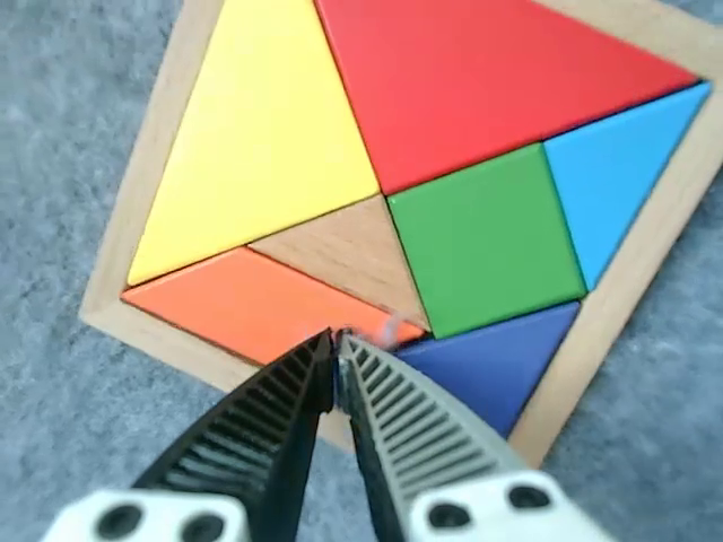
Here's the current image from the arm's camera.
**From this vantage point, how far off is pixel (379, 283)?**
Approx. 122 millimeters

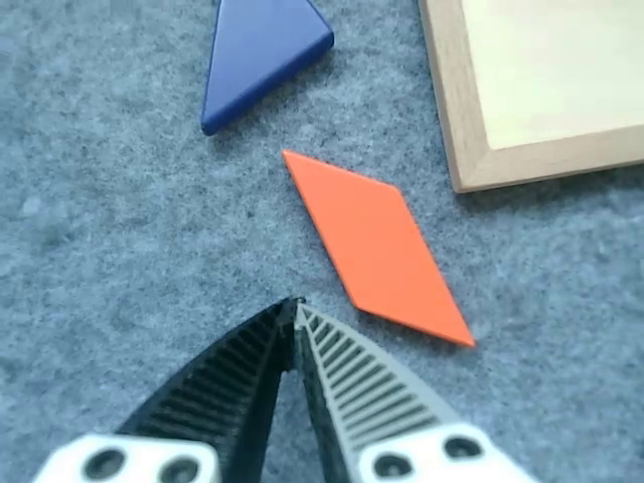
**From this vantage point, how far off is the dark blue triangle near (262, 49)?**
Approx. 127 millimeters

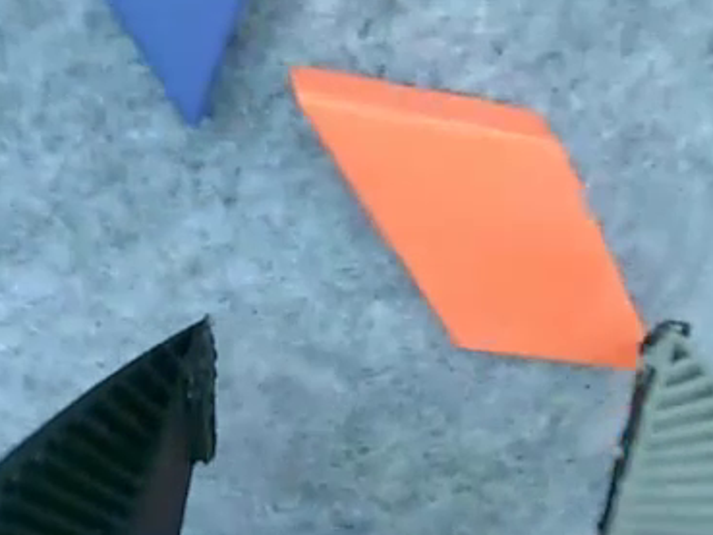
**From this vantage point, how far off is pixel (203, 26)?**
Approx. 95 millimeters

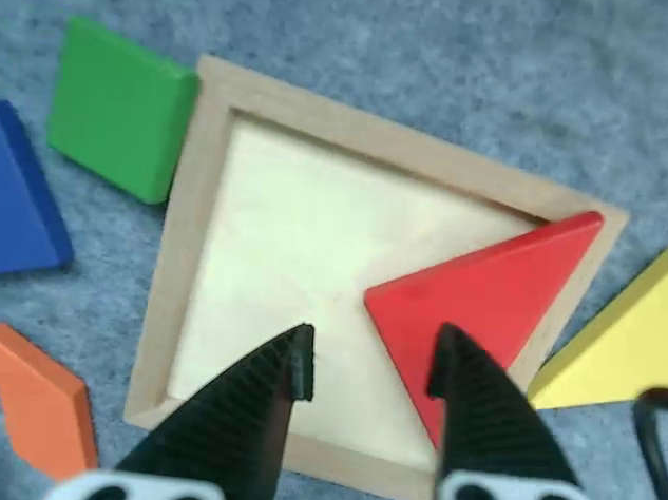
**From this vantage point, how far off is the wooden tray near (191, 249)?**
Approx. 140 millimeters

